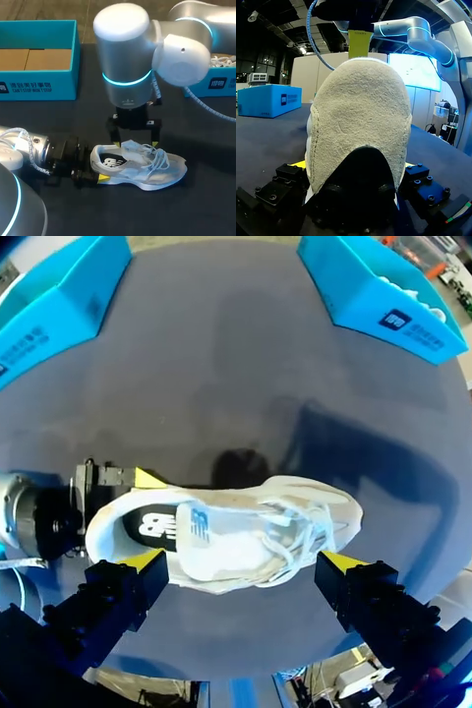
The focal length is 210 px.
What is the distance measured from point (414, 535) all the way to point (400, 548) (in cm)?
4.7

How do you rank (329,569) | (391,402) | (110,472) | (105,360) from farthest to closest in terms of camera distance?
(391,402) → (105,360) → (110,472) → (329,569)

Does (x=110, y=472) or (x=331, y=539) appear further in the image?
(x=110, y=472)

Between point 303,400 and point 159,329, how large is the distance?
0.24 meters

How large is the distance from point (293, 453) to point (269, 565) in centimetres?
14.8

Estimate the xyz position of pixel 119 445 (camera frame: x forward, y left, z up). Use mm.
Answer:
(239, 152, 35)

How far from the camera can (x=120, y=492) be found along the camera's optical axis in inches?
9.38

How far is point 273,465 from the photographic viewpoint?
10.05 inches

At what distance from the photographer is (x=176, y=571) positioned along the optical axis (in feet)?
0.51

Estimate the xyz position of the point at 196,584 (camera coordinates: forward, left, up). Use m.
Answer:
(0.143, 0.031, -0.088)

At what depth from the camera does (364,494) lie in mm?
267

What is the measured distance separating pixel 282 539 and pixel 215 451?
13.3cm

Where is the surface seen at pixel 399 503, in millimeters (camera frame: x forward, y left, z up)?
(274, -283, -53)

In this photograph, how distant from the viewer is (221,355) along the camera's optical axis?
25.2 cm

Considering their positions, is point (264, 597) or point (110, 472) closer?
point (110, 472)

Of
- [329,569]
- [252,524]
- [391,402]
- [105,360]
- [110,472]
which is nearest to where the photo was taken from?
[329,569]

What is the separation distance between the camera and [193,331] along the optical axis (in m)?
0.25

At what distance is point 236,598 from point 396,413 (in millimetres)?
401

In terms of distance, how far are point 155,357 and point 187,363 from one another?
0.05 m

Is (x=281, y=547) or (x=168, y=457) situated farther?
(x=168, y=457)

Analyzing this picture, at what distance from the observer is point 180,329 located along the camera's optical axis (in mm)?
247

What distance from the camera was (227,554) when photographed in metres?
0.15

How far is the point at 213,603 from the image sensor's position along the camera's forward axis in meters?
0.24
